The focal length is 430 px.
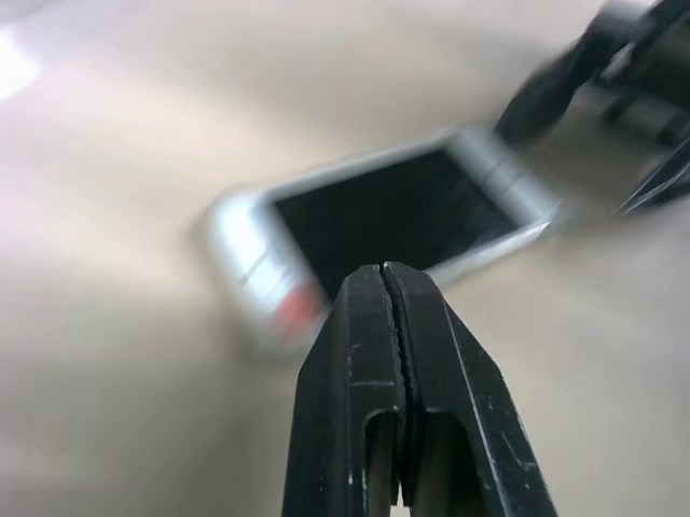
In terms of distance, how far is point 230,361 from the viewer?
11.5 cm

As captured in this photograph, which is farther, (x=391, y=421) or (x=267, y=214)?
(x=267, y=214)

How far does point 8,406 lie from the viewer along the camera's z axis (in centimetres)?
10.2

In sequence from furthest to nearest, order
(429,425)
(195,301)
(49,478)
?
(195,301)
(49,478)
(429,425)

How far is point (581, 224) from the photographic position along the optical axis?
0.528ft

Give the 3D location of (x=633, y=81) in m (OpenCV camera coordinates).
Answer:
(0.124, -0.077, 0.180)

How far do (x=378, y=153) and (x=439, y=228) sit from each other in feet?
0.136

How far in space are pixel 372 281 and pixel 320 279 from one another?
5.3cm

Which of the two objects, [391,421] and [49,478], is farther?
[49,478]

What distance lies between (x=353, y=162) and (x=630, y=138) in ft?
0.438

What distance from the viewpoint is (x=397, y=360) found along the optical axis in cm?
6.3

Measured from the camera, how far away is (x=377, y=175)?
162mm

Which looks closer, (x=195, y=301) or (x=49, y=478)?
(x=49, y=478)

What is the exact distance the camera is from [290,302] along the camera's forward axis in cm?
12.7

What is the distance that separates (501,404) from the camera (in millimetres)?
59

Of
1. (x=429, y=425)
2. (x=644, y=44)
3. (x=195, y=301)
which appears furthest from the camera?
(x=644, y=44)

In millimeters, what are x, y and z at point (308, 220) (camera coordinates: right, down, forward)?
(-12, -14, 145)

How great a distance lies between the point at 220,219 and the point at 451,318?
95 mm

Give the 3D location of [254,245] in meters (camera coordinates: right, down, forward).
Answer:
(-0.029, -0.005, 0.137)

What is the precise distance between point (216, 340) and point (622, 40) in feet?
0.656

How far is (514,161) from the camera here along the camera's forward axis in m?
0.177

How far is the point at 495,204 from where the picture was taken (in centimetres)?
16.1

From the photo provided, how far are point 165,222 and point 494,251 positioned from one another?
0.112 m
